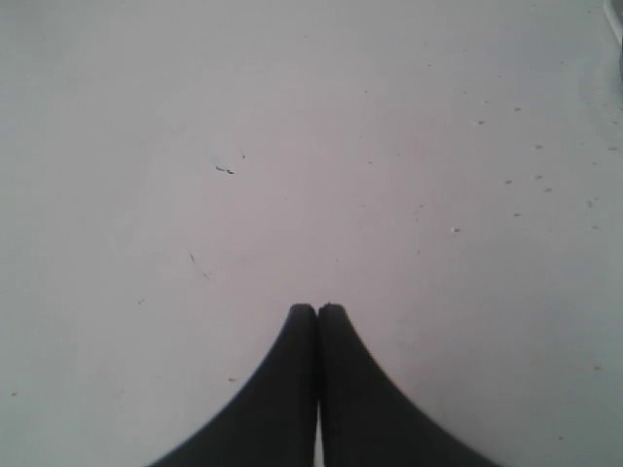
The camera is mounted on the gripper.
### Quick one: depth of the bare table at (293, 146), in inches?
around 12.7 in

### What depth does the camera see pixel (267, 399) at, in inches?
around 3.0 in

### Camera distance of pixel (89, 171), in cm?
around 32.5 cm

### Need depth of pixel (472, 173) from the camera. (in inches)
around 11.5 in

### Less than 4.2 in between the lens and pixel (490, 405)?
no

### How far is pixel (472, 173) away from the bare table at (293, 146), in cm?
around 11.6 cm

